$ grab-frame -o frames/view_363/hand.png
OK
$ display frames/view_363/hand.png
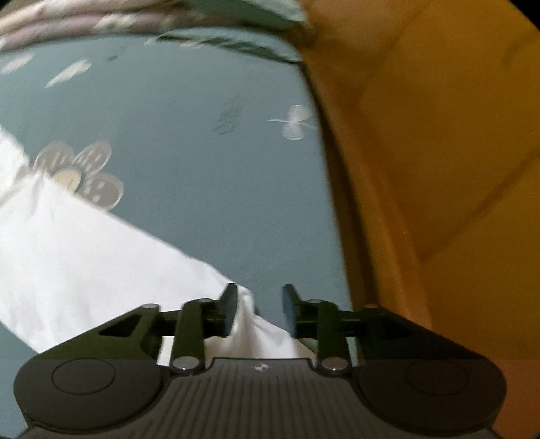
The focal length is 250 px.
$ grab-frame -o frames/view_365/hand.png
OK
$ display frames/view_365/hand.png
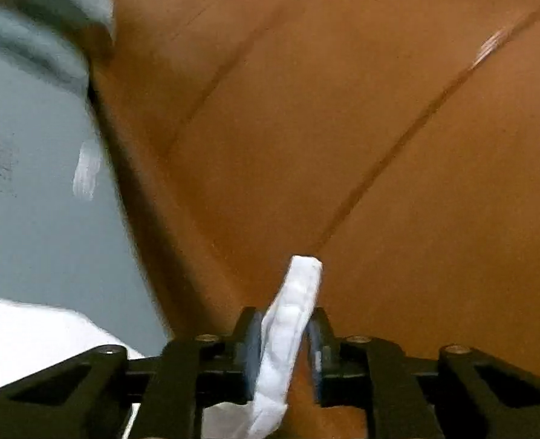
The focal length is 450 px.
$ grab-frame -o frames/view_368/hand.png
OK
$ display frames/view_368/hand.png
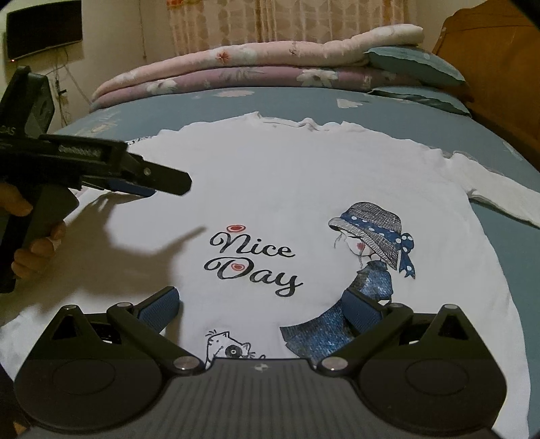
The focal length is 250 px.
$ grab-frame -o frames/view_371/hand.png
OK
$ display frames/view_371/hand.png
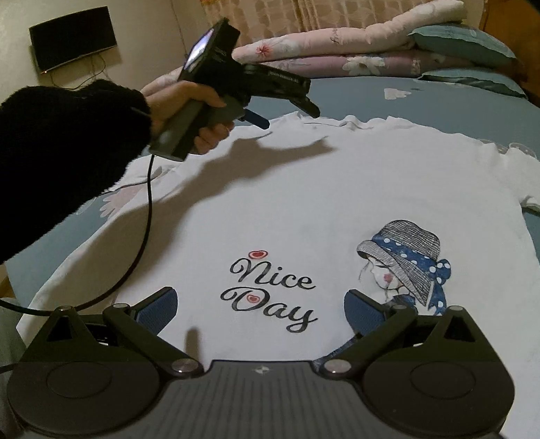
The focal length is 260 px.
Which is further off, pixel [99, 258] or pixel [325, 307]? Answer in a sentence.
Pixel [99, 258], it's more distant.

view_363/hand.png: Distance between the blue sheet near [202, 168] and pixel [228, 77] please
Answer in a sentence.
The distance is about 28.5 cm.

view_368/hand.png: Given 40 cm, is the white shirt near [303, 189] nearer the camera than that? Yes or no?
Yes

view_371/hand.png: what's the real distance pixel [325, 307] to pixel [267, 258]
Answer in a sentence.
That's roughly 6.1 cm.

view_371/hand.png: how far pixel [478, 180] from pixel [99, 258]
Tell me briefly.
~41.3 cm

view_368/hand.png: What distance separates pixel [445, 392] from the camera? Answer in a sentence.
It's 3.5 cm away.

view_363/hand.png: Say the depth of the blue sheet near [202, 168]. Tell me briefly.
Depth: 25.8 cm.

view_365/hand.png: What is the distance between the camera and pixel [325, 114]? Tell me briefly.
33.0 cm from the camera.

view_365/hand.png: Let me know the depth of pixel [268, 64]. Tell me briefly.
Maybe 41.4 cm.

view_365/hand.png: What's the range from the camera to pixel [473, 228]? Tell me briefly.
Close to 21.9 cm.

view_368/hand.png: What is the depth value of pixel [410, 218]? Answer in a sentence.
It's 19.1 cm away.

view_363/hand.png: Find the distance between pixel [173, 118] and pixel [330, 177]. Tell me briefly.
Around 22.7 cm.

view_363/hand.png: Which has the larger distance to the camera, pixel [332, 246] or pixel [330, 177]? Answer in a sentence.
Pixel [330, 177] is deeper.

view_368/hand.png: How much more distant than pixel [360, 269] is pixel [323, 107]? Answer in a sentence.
Pixel [323, 107] is farther by 37.3 cm.

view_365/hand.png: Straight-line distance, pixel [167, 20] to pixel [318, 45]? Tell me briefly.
About 41.0 cm.

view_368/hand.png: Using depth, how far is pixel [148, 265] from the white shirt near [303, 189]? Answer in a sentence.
That's roughly 15.5 cm.

